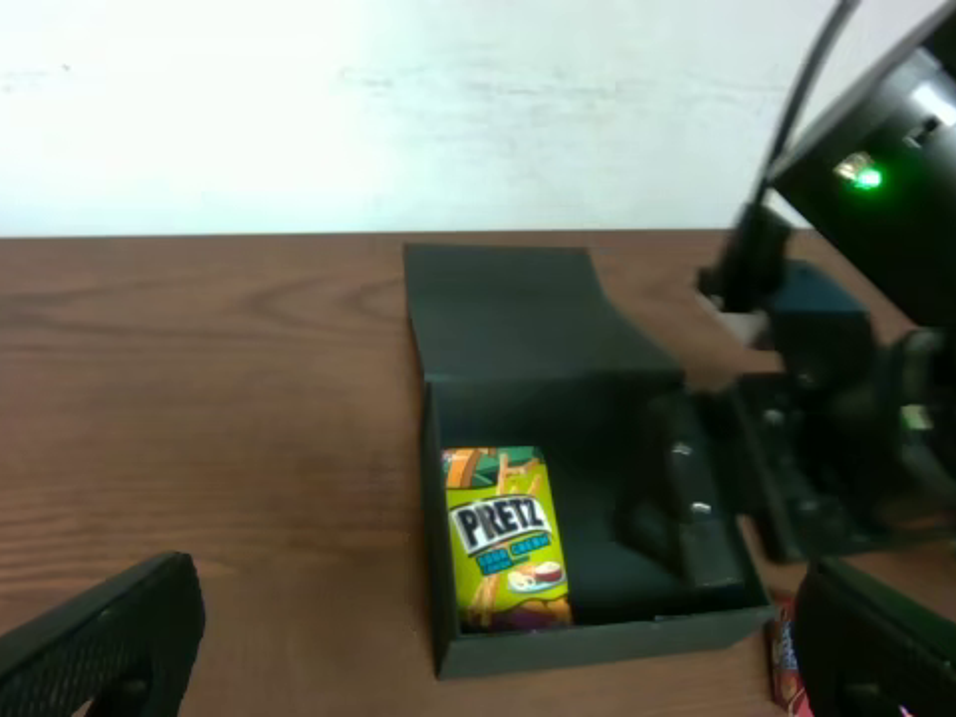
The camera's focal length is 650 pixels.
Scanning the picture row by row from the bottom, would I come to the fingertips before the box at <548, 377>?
yes

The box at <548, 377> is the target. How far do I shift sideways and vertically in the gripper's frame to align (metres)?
right by 0.041 m / down by 0.149 m

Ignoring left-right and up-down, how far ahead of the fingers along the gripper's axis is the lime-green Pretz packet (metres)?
~0.277 m

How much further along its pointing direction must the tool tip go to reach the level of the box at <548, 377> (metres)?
~0.353 m

